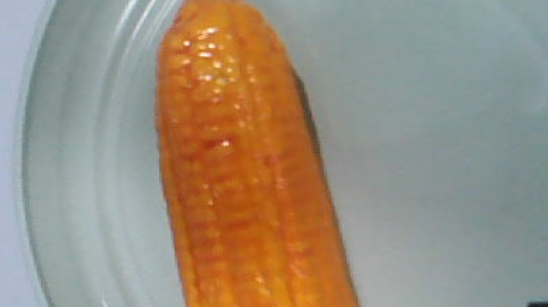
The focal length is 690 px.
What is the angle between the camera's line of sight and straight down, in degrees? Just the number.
22
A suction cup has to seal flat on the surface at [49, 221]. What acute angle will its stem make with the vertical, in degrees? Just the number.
55
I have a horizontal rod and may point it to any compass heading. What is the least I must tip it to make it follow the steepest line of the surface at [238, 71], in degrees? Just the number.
14
